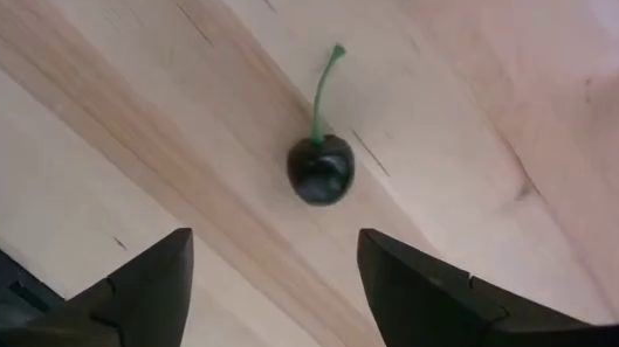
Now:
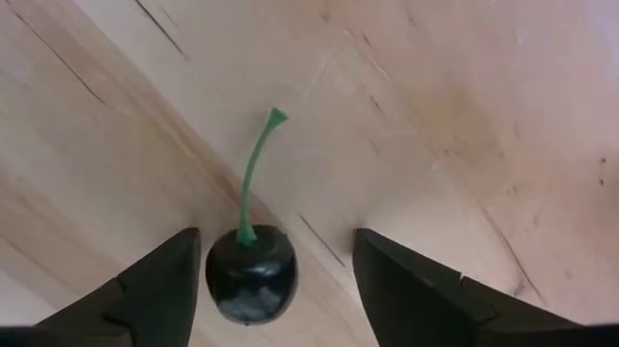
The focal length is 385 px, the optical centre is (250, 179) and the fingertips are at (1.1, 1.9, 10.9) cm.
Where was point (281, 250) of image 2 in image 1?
[344, 150]
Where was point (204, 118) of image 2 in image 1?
[285, 55]
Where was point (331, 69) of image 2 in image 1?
[380, 16]
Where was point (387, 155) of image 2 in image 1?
[421, 81]
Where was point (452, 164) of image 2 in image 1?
[469, 88]
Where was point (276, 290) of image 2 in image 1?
[339, 180]
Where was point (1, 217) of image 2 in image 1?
[132, 136]
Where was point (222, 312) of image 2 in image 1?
[298, 194]
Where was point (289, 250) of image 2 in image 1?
[350, 152]
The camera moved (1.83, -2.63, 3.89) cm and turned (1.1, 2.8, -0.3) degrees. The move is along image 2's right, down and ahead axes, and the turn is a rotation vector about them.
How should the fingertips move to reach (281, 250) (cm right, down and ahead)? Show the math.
In image 1: (344, 150)
Lens distortion: small
Without the rotation = (344, 150) rotated by (-1.1, -2.8, 0.3) degrees = (324, 158)
Disparity in y = 158 - 250 = -92 px
Pixels from centre = 158 - 179 = -21 px
Depth = (focal length * move down - pixels from centre * move ahead) / disparity = (385 * (-2.63) - (-21) * 3.89) / (-92) = (-1012.55 - (-81.69)) / (-92) = -930.86 / (-92) = 10.1 cm
Right of the camera = (x - centre x) * depth / focal length = (281 - 250) * 10.1 / 385 = 0.8 cm
Down from the camera = (y - centre y) * depth / focal length = (250 - 179) * 10.1 / 385 = 1.9 cm
From the fingertips = (right, down, depth) - fingertips = (0.8, 1.9, 10.1) - (1.1, 1.9, 10.9) = (-0.3, 0.0, -0.8) cm
Between the fingers? yes
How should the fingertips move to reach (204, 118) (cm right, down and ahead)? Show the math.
In image 1: (285, 55)
Lens distortion: small
Without the rotation = (285, 55) rotated by (-1.1, -2.8, 0.3) degrees = (267, 64)
Disparity in x = 267 - 204 = 63 px
Pixels from centre = 267 - 250 = 17 px
Depth = (focal length * move right - pixels from centre * move ahead) / disparity = (385 * 1.83 - 17 * 3.89) / 63 = (704.55 - 66.13) / 63 = 638.42 / 63 = 10.1 cm
Right of the camera = (x - centre x) * depth / focal length = (204 - 250) * 10.1 / 385 = -1.2 cm
Down from the camera = (y - centre y) * depth / focal length = (118 - 179) * 10.1 / 385 = -1.6 cm
From the fingertips = (right, down, depth) - fingertips = (-1.2, -1.6, 10.1) - (1.1, 1.9, 10.9) = (-2.3, -3.5, -0.8) cm
Between the fingers? no
